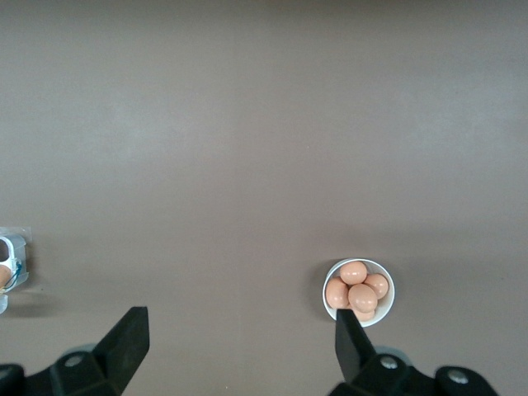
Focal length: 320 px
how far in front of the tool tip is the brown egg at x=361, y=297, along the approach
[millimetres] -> About 321 mm, forward only.
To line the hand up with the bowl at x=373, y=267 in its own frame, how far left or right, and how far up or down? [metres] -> The gripper should go 0.198 m right and 0.102 m down.
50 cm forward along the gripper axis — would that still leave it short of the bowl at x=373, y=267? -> No
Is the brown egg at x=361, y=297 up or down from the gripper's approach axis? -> It's down in the gripper's frame.
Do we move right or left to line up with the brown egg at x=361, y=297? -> My answer: right.
